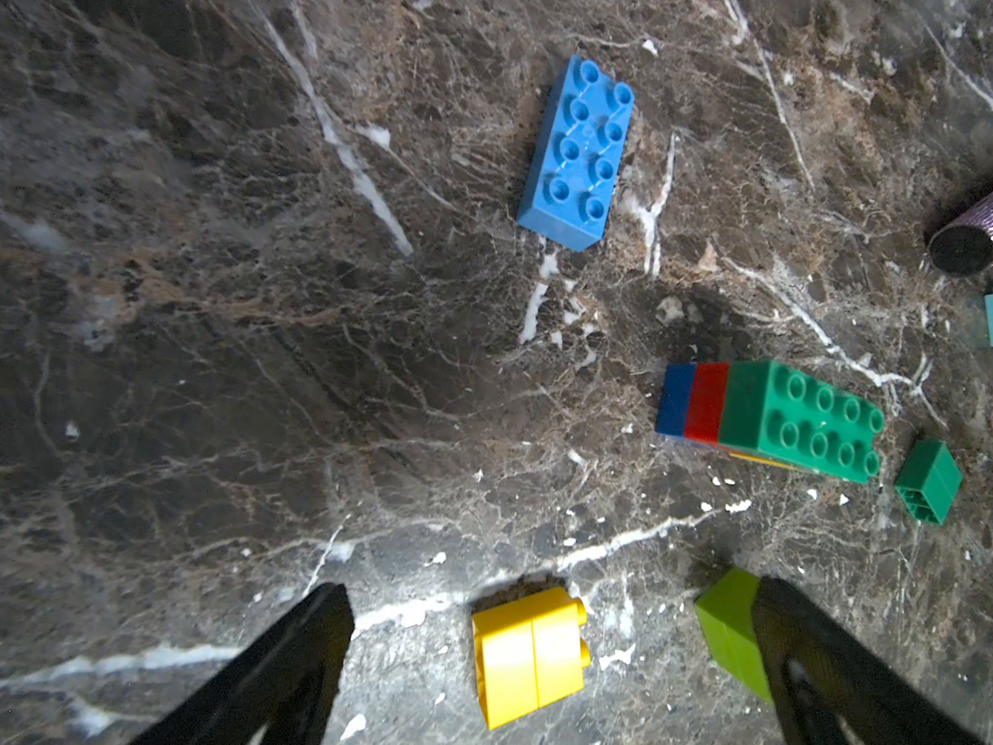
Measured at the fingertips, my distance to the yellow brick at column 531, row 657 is 7.9 centimeters.
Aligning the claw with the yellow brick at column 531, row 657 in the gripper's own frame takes 0.5 centimeters to the left and 7.3 centimeters down.
